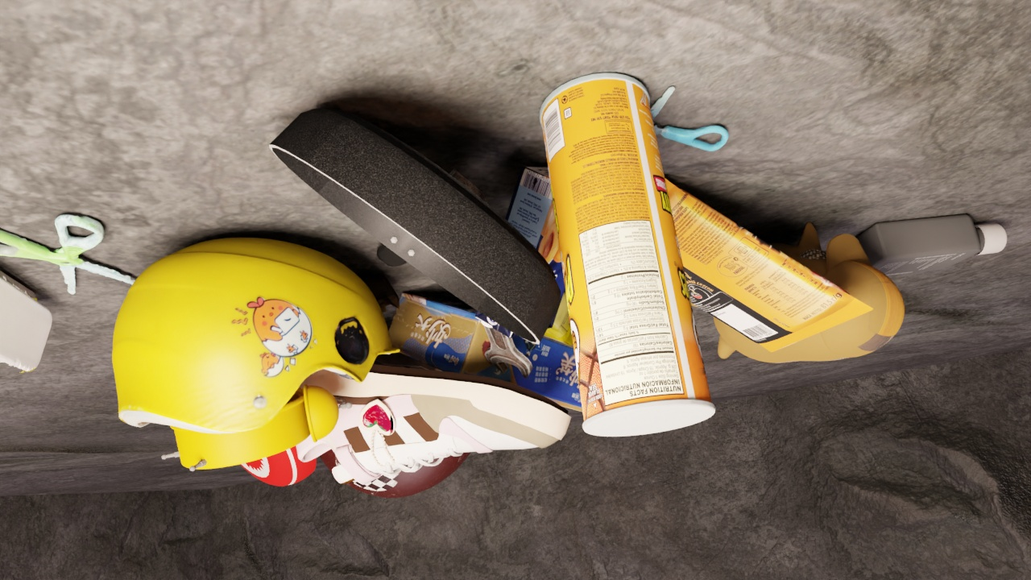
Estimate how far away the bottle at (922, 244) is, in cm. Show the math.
Opposite edges: (864, 251), (1006, 233)
Real size parallel to the image plane ≈ 17.1 cm
Size in the image = √((1006 - 864)² + (251 - 233)²) = 143 px
Focal length ≈ 740 px
Depth = focal length · real size / size in the image = 740 · 17.1 / 143 = 88.5 cm
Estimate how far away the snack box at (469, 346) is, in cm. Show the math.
Opposite edges: (396, 309), (575, 364)
Real size parallel to the image plane ≈ 21.7 cm
Size in the image = √((575 - 396)² + (364 - 309)²) = 187 px
Depth = focal length · real size / size in the image = 740 · 21.7 / 187 = 85.9 cm
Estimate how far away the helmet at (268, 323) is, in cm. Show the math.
Opposite edges: (111, 345), (391, 345)
Real size parallel to the image plane ≈ 24.0 cm
Size in the image = 391 - 111 = 280 px
Depth = focal length · real size / size in the image = 740 · 24.0 / 280 = 63.4 cm
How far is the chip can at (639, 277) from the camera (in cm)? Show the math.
Opposite edges: (580, 76), (655, 433)
Real size parallel to the image plane ≈ 22.6 cm
Size in the image = √((655 - 580)² + (433 - 76)²) = 365 px
Depth = focal length · real size / size in the image = 740 · 22.6 / 365 = 45.8 cm
